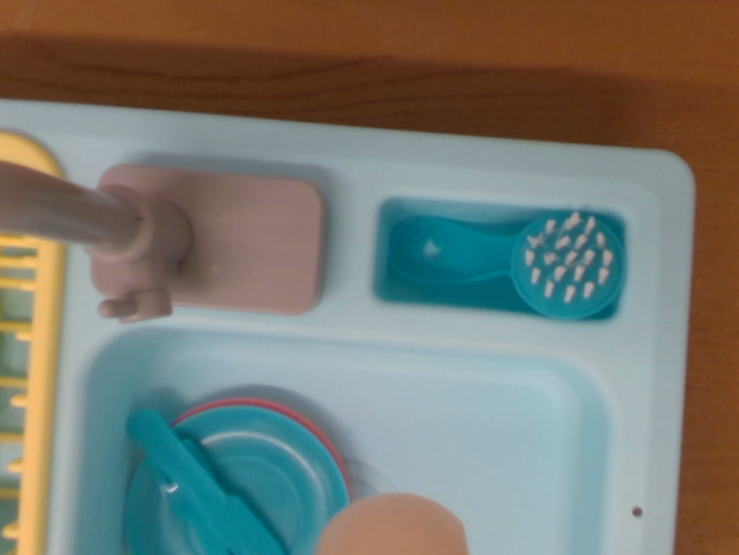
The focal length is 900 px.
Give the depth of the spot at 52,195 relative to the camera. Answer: I'd say 23.5 centimetres.
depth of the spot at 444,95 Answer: 43.8 centimetres or so.
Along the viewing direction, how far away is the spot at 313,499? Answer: Estimated at 38.8 centimetres.
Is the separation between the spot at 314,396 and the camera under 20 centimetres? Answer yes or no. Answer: no
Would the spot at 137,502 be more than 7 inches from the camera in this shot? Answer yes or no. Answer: yes
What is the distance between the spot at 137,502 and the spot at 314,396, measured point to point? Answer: My estimate is 8.9 centimetres.
